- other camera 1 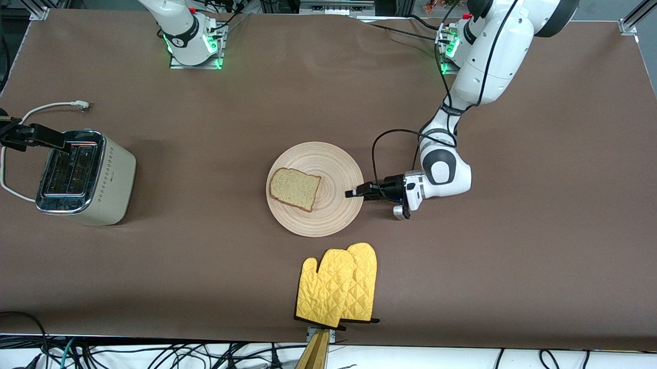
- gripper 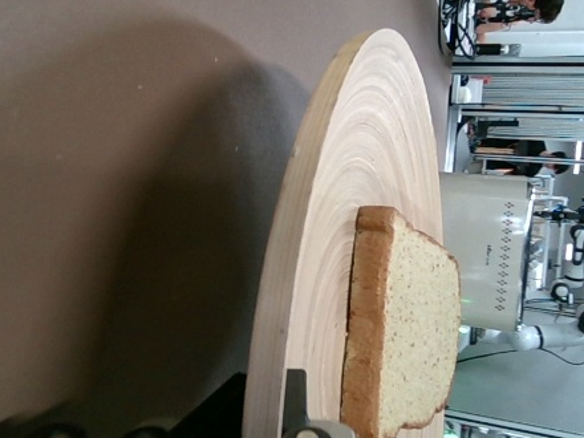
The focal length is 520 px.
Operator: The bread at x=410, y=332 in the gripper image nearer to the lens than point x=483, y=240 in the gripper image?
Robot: yes
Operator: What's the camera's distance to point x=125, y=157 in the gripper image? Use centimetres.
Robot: Point x=125, y=157 in the gripper image appears at a camera distance of 15 centimeters.
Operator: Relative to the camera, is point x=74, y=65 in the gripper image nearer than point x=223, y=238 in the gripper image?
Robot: yes
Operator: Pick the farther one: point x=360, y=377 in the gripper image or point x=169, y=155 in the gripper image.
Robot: For point x=360, y=377 in the gripper image versus point x=169, y=155 in the gripper image, the deeper object is point x=360, y=377 in the gripper image.
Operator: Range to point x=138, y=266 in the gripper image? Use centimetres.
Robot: Seen from the camera, point x=138, y=266 in the gripper image lies at a depth of 16 centimeters.
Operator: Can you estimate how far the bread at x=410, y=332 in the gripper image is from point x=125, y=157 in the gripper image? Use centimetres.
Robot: From point x=125, y=157 in the gripper image to the bread at x=410, y=332 in the gripper image it is 16 centimeters.
